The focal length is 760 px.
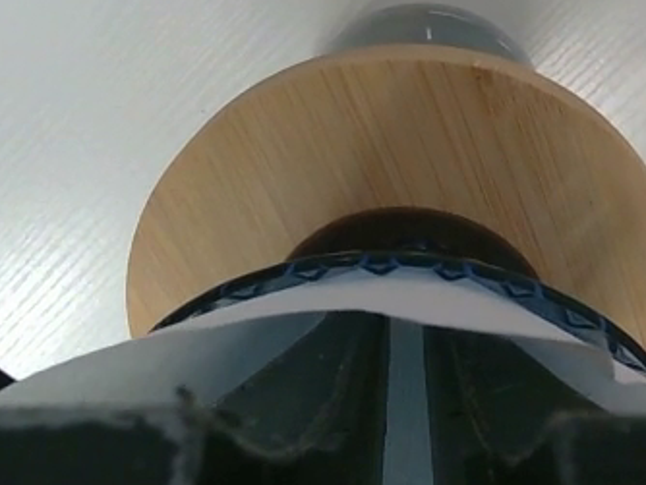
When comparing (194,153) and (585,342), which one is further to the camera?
(194,153)

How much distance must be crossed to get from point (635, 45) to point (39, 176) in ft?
0.779

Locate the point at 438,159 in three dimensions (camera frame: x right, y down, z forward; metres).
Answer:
(0.021, -0.015, 0.137)

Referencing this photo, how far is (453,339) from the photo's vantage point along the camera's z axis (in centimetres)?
10.1

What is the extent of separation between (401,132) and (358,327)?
0.046 m

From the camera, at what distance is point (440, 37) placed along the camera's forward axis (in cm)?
26.1

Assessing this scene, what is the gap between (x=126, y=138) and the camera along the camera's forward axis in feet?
0.996

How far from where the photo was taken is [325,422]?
0.245 feet

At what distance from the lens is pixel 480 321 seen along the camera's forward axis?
101 mm

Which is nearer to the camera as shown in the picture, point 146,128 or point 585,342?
point 585,342

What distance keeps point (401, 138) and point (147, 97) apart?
0.180 metres

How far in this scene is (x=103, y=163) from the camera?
1.020ft

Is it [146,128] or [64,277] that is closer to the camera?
[146,128]

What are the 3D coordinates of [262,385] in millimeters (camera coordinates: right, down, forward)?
(-7, 16, 88)

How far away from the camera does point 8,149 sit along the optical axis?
31.4 cm

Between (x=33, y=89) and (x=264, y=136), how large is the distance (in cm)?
19.0

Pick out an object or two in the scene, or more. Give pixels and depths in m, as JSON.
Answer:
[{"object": "coffee filter", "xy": [409, 286], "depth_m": 0.104}, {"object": "dripper", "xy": [412, 157], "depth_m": 0.138}, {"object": "white paper filter", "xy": [364, 298], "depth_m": 0.104}]

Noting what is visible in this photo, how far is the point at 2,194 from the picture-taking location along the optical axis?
1.065ft
